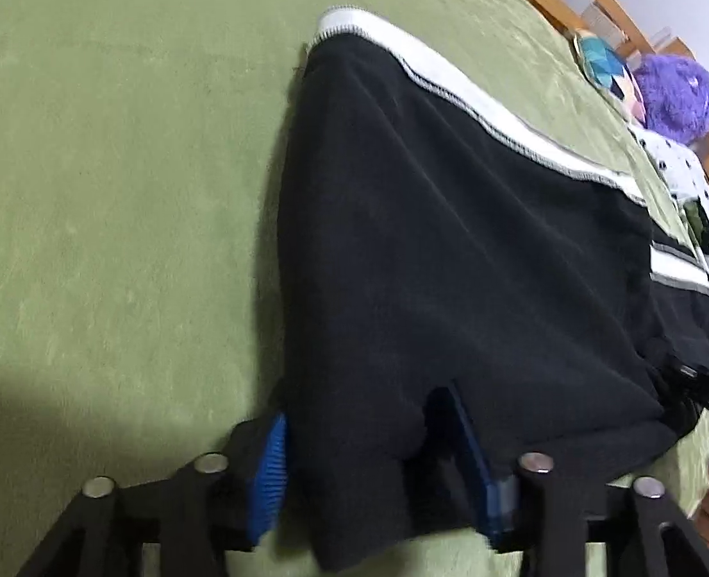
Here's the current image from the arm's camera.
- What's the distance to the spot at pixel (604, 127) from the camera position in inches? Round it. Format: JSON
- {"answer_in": 25}
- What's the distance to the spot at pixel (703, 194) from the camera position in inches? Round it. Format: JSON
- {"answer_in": 34}
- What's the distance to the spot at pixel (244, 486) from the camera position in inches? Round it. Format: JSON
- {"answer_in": 3}
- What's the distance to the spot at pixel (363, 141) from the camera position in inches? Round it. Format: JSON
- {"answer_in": 6}
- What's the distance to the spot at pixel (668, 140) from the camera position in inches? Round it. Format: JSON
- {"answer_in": 34}
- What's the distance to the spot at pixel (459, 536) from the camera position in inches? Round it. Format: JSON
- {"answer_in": 5}
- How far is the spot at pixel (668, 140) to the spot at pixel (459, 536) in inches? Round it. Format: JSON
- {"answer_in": 52}
